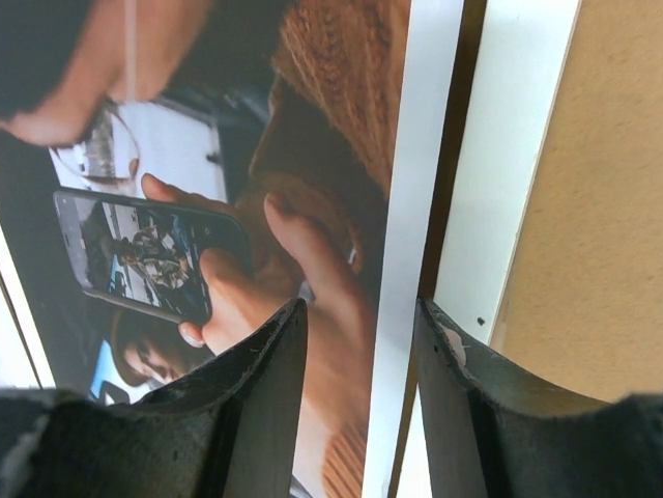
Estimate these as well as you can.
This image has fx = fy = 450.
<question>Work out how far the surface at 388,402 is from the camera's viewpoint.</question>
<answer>196 mm</answer>
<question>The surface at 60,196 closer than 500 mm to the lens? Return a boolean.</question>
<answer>true</answer>
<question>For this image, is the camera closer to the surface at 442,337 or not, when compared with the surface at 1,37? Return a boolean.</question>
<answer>true</answer>
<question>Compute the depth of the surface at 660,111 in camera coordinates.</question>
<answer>111 mm</answer>
